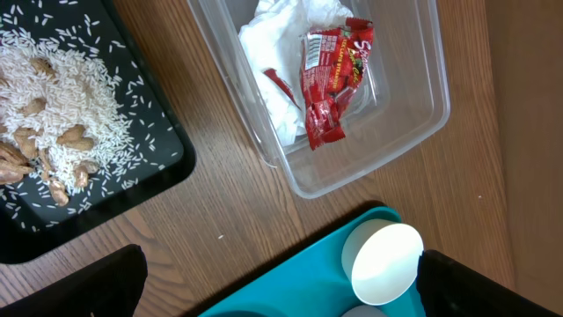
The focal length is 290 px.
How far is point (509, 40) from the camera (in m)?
0.409
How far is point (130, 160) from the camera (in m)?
0.285
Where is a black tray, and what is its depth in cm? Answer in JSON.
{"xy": [55, 224], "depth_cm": 27.4}
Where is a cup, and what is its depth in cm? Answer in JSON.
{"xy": [383, 247], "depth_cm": 37.9}
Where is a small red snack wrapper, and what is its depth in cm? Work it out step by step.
Pixel: (337, 47)
Edges: (330, 141), (339, 27)
Apparent span = sqrt((339 - 330)^2 + (141 - 27)^2) = 114 px
Real span ≈ 11.2 cm
Distance = focal length * real span / apparent span = 290 * 11.2 / 114 = 28.5 cm
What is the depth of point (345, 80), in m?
0.288
